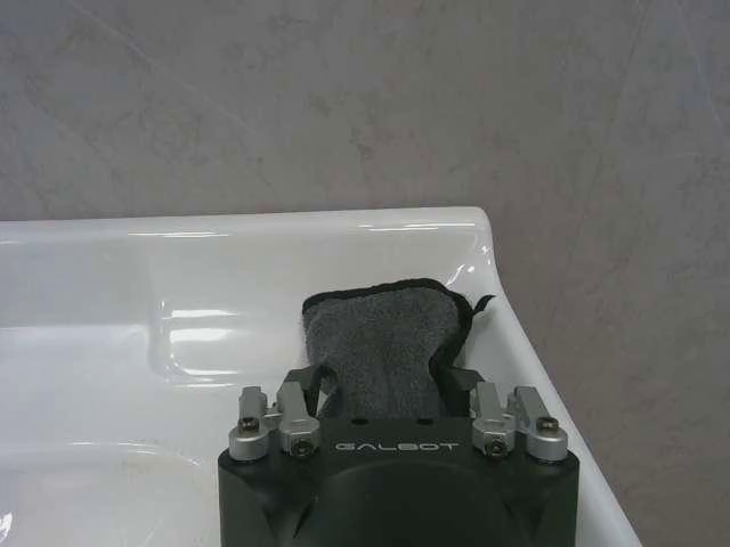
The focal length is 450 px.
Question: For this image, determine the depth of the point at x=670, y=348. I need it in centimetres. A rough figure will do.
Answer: 41 cm

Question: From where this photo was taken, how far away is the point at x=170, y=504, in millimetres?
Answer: 223 mm

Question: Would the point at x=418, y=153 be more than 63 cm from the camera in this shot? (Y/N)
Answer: N

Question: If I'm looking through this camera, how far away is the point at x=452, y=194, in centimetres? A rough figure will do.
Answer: 30 cm

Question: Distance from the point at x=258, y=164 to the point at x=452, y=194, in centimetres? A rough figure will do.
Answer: 13 cm

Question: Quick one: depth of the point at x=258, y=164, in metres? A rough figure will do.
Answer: 0.28 m

